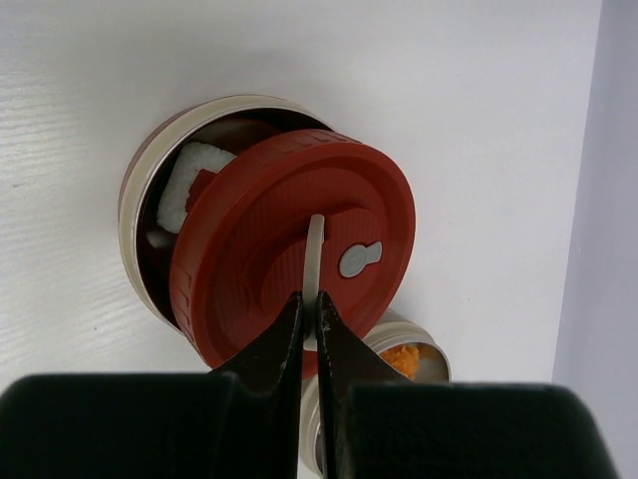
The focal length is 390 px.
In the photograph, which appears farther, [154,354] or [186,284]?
[154,354]

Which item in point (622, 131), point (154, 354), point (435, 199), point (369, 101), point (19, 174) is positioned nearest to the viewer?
point (19, 174)

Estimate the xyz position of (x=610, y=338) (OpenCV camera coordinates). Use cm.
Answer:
(31.5, 10.3, 41.6)

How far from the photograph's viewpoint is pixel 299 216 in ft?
0.48

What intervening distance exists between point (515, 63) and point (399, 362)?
0.23 metres

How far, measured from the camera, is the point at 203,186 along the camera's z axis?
0.17m

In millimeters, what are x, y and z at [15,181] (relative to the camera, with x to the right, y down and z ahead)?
(-128, -26, 163)

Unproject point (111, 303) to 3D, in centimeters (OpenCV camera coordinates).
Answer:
(-10.5, 3.1, 19.6)

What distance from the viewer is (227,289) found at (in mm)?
142

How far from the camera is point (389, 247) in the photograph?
0.18 metres

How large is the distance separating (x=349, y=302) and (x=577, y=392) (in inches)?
17.59

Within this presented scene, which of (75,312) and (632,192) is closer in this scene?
(75,312)

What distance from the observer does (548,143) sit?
1.105 feet

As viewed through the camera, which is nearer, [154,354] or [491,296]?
[154,354]

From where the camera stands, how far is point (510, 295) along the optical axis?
376 millimetres

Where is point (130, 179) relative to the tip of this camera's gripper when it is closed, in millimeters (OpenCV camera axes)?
(-69, -45, 2)

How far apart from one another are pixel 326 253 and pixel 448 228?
0.576 feet

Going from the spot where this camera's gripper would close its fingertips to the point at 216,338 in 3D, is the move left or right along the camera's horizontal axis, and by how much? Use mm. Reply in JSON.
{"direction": "left", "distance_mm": 34}

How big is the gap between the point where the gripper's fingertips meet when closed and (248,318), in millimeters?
26

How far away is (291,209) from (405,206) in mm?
57

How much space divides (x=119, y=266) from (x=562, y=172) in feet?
1.23

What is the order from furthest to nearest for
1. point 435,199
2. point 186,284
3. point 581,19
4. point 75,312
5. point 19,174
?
point 581,19
point 435,199
point 75,312
point 19,174
point 186,284

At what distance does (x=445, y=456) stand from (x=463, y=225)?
0.991 ft

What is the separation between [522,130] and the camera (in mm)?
315

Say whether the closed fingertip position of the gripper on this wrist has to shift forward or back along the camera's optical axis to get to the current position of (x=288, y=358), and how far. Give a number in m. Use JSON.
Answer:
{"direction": "back", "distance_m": 0.064}

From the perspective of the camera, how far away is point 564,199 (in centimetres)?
37.5

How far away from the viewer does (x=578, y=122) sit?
35.1 centimetres
